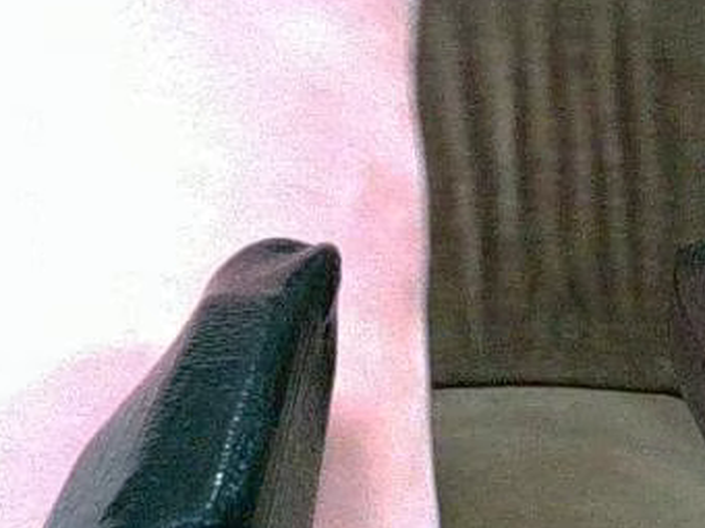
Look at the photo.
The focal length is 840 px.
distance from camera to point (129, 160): 14 centimeters
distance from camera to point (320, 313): 9 centimeters
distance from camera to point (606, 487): 56 centimeters
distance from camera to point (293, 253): 9 centimeters
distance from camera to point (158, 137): 15 centimeters
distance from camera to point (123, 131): 14 centimeters
